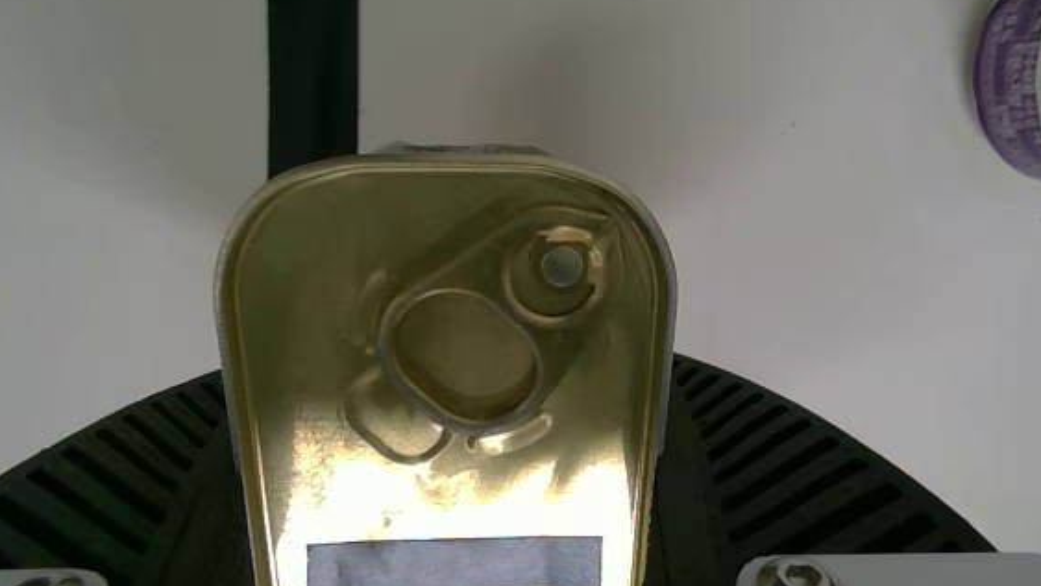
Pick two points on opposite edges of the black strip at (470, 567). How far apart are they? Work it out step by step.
Physical size ≈ 3.7 cm
Endpoints: (307, 572), (599, 564)
Apparent size = √((599 - 307)² + (572 - 564)²) = 292 px
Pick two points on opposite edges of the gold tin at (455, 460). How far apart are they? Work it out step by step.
Physical size ≈ 5.1 cm
Endpoints: (240, 462), (652, 460)
Apparent size = √((652 - 240)² + (462 - 460)²) = 412 px
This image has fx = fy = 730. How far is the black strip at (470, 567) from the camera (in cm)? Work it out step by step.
Depth = focal length × physical size / apparent size = 730 × 3.7 / 292 = 9.2 cm
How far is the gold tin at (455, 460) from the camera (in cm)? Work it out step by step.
Depth = focal length × physical size / apparent size = 730 × 5.1 / 412 = 9.0 cm
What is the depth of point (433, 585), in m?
0.09
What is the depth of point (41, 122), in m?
0.15
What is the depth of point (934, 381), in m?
0.19
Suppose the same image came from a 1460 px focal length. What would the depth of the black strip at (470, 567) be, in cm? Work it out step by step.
Depth = focal length × physical size / apparent size = 1460 × 3.7 / 292 = 18.5 cm
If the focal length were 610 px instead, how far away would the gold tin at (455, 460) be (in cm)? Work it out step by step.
Depth = focal length × physical size / apparent size = 610 × 5.1 / 412 = 7.6 cm
